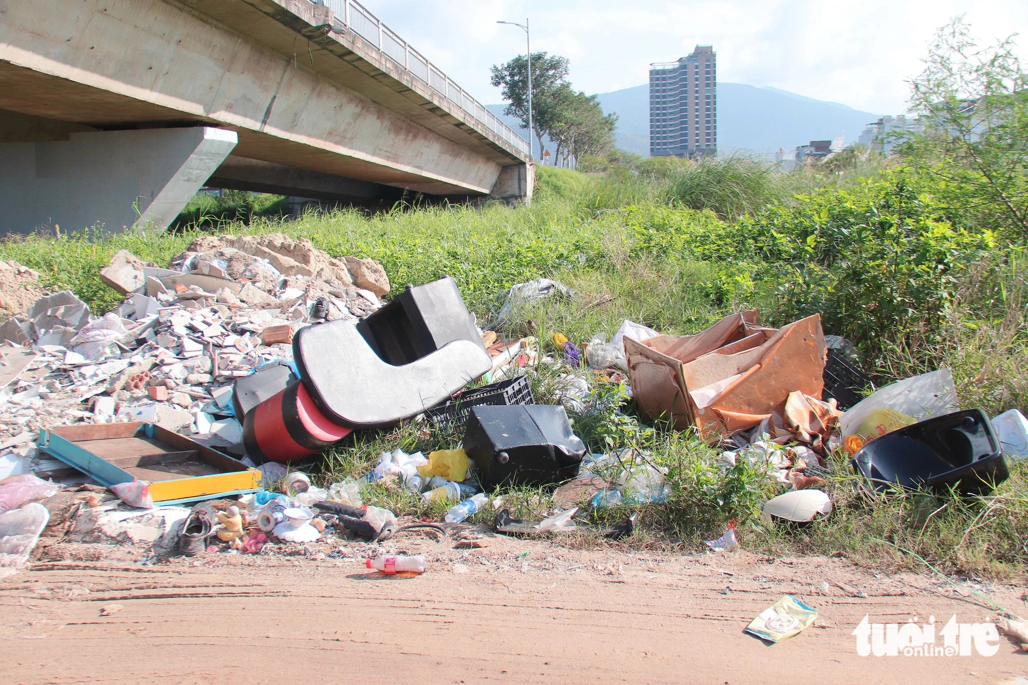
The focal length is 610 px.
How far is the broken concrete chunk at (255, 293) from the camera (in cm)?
555.9
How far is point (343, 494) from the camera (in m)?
3.184
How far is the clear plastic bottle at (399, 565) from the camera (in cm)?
242.2
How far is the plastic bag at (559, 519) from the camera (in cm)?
286.9
